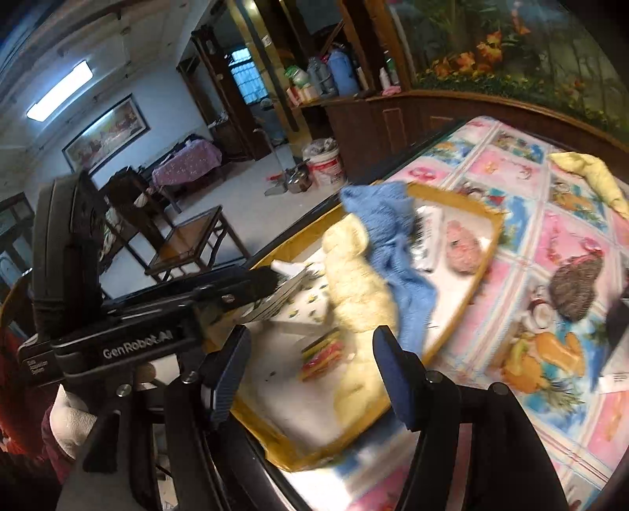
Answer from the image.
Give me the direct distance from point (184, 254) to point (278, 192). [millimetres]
About 1402 mm.
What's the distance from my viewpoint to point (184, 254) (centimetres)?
104.2 cm or so.
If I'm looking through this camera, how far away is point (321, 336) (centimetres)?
About 21.0 cm.
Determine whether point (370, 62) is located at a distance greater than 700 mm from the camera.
Yes.
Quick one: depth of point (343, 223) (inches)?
It's about 9.2 in away.
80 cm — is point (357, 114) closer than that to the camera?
No.
